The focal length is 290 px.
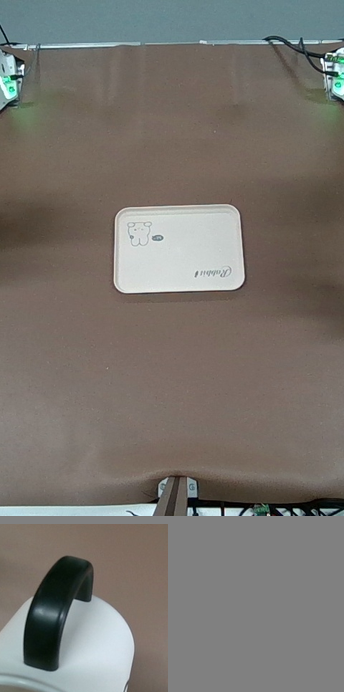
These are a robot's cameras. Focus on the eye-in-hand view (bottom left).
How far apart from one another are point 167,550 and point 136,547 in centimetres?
5.7

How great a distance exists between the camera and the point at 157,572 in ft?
1.572

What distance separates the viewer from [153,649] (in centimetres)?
45.9

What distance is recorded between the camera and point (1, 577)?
450 millimetres

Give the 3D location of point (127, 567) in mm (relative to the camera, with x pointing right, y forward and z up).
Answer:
(72, 474, 66)

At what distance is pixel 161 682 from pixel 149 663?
0.123 feet

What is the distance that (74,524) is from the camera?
47.4 centimetres

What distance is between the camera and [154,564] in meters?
0.481

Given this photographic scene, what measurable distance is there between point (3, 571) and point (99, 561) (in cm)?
14.6

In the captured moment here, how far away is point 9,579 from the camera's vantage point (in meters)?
0.450

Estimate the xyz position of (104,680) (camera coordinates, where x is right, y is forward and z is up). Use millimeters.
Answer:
(11, 146, -37)

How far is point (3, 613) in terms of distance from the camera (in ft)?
1.449

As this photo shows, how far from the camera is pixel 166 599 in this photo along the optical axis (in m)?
0.474

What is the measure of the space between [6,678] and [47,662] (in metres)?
0.019

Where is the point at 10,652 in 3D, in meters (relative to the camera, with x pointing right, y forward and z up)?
(-0.035, 0.147, -0.022)

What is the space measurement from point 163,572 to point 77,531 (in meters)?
0.156

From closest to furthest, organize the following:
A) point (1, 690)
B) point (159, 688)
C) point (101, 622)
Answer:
point (101, 622), point (1, 690), point (159, 688)

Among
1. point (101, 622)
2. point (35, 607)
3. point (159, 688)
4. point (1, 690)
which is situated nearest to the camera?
point (35, 607)

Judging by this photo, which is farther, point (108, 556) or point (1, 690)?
point (108, 556)

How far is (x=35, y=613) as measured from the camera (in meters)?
0.125

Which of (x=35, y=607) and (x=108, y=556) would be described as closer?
(x=35, y=607)

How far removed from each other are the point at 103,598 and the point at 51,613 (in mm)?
343
